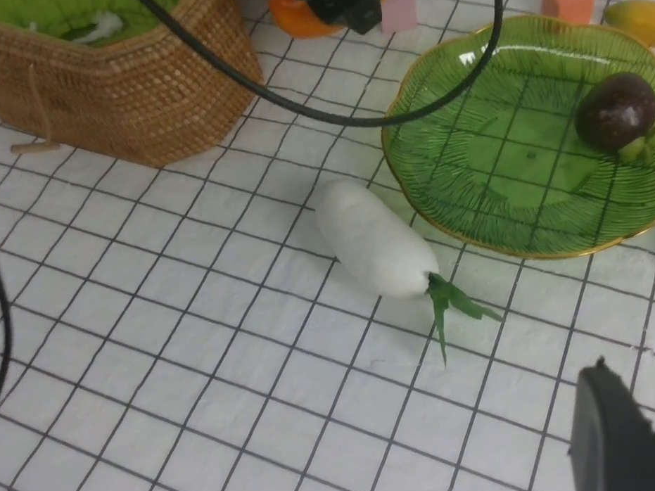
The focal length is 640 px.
The radish at (377, 238) — depth? Tell me briefly.
458mm, roughly.
Estimate the distance from the camera to point (409, 341). Tell me briefly.
Depth: 466mm.
Quick sanity check: point (349, 177) more than 300mm out from the camera? Answer yes or no.
Yes.
Taking point (217, 481) as the reference, how far behind it is point (544, 84) in depth? Tell me briefly.
Approximately 128mm.
Would you say point (126, 155) is behind point (413, 204), depth-wise, from the camera's view? Answer yes or no.
Yes.
what is distance between point (544, 84) and the radish at (377, 238)
Tell me briefly.
About 240mm.
Estimate how far from the lens point (89, 468) is. Tell me briefly.
463mm, roughly.
What's the distance between point (89, 468) and point (217, 481)? Tell me briefly.
They're about 94mm apart.
